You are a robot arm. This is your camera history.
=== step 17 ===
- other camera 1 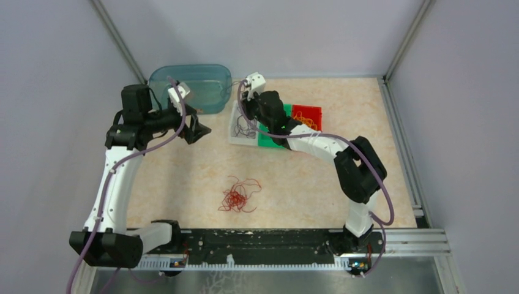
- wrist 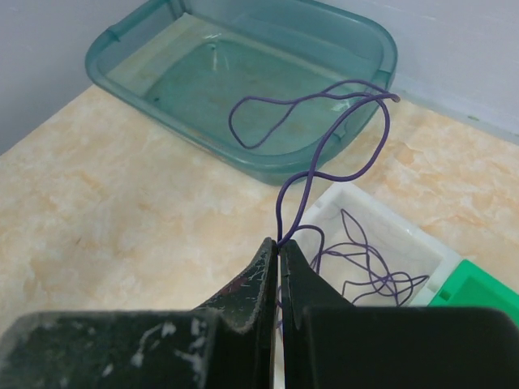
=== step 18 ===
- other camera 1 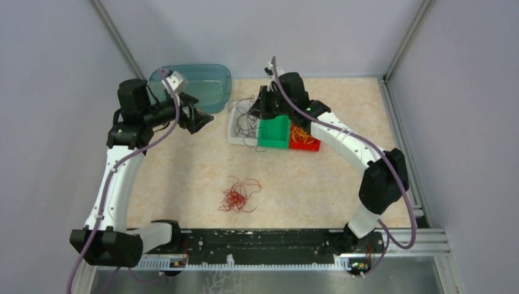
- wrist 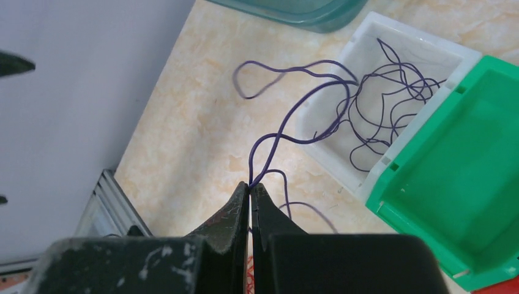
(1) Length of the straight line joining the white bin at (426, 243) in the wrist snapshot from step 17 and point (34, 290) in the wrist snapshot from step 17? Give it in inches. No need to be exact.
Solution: approximately 16 inches
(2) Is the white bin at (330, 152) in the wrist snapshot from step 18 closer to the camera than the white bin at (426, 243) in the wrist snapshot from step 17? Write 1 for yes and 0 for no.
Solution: 0
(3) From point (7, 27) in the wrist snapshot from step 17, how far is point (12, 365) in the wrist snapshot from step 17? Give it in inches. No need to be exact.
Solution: approximately 24 inches
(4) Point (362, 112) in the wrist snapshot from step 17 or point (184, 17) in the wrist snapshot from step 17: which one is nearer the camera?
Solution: point (362, 112) in the wrist snapshot from step 17
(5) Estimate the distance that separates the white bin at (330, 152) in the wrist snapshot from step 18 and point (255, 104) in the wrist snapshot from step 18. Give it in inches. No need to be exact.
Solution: approximately 7 inches
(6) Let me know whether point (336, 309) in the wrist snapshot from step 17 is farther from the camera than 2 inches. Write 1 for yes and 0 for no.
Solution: 0
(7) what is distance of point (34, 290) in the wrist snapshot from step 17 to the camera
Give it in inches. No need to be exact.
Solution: approximately 16 inches
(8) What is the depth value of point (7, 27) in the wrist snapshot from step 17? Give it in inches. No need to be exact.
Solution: approximately 20 inches
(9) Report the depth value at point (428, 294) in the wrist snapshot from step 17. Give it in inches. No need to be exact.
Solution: approximately 10 inches
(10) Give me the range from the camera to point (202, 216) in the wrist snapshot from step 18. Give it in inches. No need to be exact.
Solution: approximately 19 inches
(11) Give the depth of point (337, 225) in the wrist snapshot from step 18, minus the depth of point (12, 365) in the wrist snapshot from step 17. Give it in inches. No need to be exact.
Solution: 13 inches
